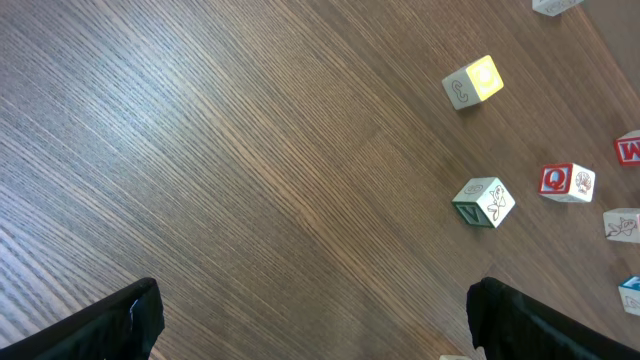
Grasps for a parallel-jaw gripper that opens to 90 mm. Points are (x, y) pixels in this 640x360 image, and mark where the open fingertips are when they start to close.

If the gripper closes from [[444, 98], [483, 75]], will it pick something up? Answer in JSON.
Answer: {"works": true}

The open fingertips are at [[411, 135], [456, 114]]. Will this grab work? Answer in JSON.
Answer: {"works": false, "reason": "misses"}

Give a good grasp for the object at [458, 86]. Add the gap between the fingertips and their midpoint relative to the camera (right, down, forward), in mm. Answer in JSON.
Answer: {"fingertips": [[448, 46], [479, 126]], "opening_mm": 75, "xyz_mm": [127, -83, 285]}

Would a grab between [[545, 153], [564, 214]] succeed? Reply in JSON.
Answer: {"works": true}

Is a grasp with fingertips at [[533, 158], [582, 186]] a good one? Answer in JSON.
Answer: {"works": true}

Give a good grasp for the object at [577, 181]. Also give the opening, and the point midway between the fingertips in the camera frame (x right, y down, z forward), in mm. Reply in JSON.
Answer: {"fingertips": [[548, 210], [563, 158]], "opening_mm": 57, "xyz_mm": [231, 3, 315]}

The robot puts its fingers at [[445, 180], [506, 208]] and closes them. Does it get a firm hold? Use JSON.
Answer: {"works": true}

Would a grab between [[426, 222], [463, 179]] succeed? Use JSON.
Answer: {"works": false, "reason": "finger_hits_object"}

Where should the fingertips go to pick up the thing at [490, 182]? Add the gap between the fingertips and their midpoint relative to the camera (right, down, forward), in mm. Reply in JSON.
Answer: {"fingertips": [[470, 166], [477, 238]], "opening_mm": 63, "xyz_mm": [134, 19, 282]}

